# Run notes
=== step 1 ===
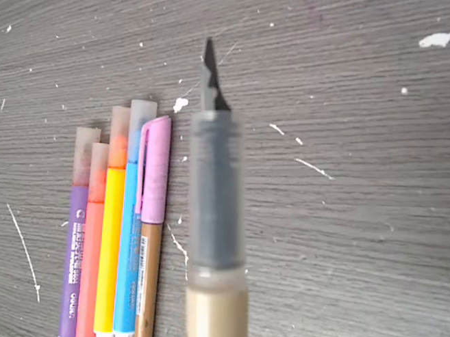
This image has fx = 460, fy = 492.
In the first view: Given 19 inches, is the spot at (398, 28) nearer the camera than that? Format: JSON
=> {"value": true}
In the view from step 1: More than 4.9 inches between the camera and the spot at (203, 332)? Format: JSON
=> {"value": false}
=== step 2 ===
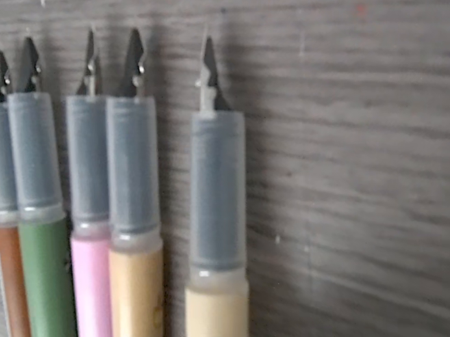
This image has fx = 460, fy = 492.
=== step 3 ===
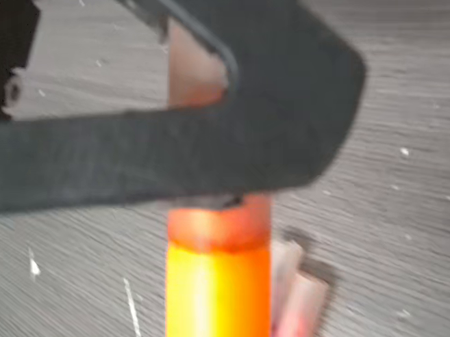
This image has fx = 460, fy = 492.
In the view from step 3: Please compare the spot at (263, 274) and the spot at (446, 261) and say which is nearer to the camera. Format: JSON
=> {"value": "spot at (263, 274)"}
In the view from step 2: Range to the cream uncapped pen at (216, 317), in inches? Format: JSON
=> {"value_in": 3.3}
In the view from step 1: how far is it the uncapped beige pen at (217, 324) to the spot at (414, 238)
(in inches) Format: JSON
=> {"value_in": 5.5}
